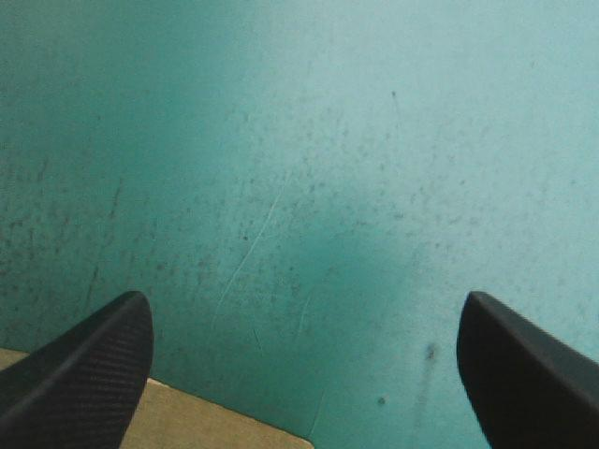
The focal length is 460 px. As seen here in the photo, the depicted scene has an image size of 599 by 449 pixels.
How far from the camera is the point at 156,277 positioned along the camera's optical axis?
265mm

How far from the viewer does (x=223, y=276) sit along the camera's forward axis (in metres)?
0.262

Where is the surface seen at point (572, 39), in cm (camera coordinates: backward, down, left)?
(-25.3, -8.9, -14.8)

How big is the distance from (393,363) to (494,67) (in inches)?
6.72

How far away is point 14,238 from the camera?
272 millimetres

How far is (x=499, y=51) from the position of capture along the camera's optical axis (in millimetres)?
256

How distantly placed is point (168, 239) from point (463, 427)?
19.0cm

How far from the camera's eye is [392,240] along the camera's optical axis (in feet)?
0.838

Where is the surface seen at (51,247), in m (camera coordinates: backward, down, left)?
(-0.271, 0.026, 0.144)

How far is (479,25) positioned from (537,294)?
0.149 m

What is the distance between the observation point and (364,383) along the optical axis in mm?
253

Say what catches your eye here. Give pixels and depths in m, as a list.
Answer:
- box [140,420]: 0.261 m

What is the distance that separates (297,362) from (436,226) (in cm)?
10.7

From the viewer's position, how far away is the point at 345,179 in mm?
259

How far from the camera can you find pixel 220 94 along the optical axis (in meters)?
0.267
